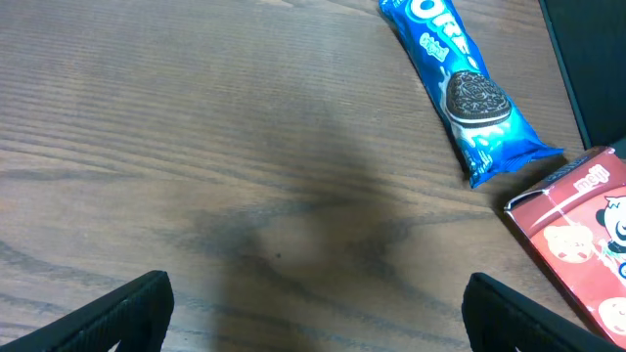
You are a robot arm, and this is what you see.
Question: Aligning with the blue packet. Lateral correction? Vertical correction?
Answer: Right by 11.4 cm / up by 0.7 cm

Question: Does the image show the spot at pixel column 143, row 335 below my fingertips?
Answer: Yes

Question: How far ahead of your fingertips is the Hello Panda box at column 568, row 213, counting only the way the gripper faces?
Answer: 7.8 cm

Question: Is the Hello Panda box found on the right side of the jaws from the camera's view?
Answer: Yes

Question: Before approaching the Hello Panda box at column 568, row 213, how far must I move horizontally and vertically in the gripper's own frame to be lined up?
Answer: Right by 14.2 cm / down by 2.4 cm

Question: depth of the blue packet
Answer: 19.8 cm

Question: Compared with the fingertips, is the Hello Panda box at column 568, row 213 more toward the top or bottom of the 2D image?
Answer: Top

